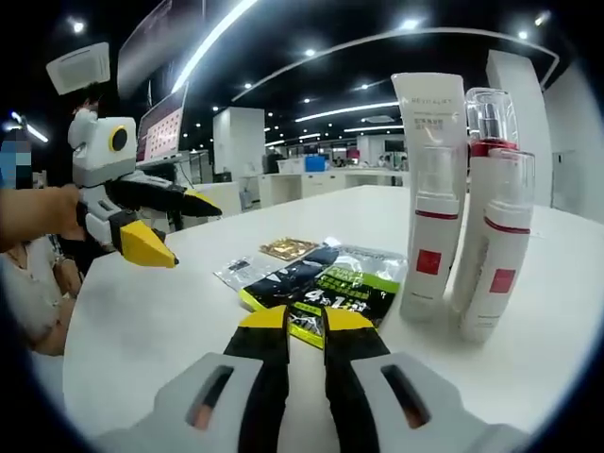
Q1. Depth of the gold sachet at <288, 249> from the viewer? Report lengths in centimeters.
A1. 26.9

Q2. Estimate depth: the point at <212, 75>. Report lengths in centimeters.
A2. 261.8

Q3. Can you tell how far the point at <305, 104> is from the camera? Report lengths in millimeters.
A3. 4471

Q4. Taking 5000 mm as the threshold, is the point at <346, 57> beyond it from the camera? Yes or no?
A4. No

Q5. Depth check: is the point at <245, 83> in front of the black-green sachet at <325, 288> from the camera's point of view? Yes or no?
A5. No

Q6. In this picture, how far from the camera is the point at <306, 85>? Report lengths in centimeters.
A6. 352.4

